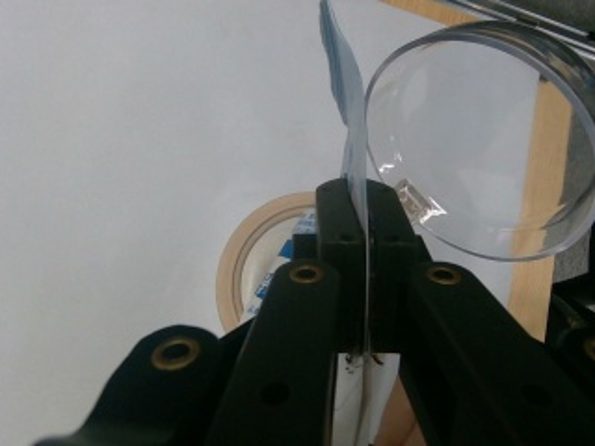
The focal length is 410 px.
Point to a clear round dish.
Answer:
(489, 140)

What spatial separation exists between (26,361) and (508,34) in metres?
0.274

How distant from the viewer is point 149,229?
255 millimetres

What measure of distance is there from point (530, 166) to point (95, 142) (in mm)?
305

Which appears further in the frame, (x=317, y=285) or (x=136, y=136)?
(x=136, y=136)

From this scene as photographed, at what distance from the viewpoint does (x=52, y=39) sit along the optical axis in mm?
275

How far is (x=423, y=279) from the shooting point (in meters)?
0.075

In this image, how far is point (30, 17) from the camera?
277 millimetres

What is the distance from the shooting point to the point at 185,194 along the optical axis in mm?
262

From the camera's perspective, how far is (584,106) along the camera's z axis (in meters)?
0.086

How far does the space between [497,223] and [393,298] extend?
8.4cm

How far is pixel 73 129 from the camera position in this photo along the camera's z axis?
264mm

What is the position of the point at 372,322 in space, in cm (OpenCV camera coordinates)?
(1.6, 2.1, 8.4)

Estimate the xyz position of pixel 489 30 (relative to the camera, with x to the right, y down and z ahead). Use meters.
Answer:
(0.050, -0.050, 0.101)

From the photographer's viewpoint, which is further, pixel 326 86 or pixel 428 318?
pixel 326 86

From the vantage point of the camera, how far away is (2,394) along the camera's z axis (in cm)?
22.9

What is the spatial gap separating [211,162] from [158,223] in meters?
0.051

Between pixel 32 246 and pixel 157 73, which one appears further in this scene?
pixel 157 73
